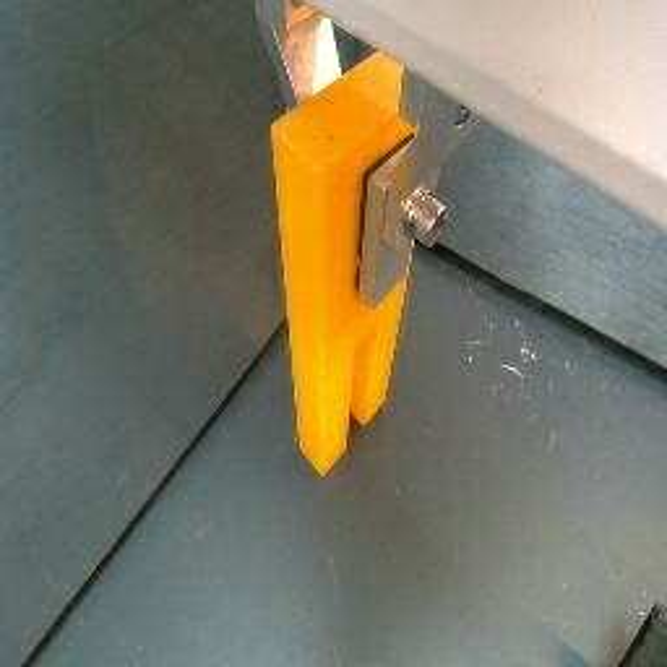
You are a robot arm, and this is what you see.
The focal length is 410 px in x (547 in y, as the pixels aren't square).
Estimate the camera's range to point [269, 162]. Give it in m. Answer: 0.260 m
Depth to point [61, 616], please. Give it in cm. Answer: 19.3 cm
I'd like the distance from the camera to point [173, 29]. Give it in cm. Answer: 22.5 cm
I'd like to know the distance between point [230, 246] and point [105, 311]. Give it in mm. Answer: 74 mm
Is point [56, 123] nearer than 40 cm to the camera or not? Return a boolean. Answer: true
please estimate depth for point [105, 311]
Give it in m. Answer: 0.201 m
